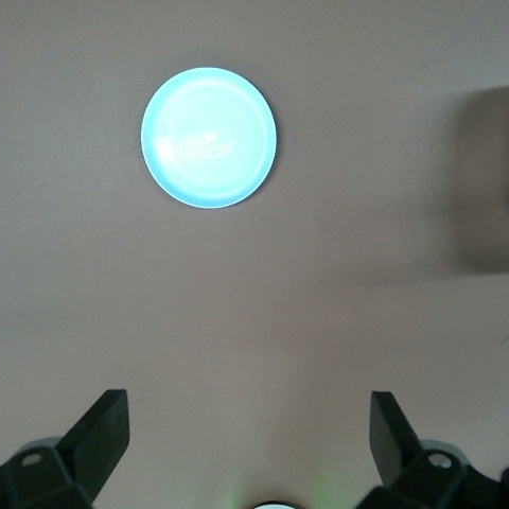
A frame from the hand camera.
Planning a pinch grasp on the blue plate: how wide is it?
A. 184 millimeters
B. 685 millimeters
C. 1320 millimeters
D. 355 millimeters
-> A
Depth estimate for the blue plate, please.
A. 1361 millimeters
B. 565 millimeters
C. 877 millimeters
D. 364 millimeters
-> B
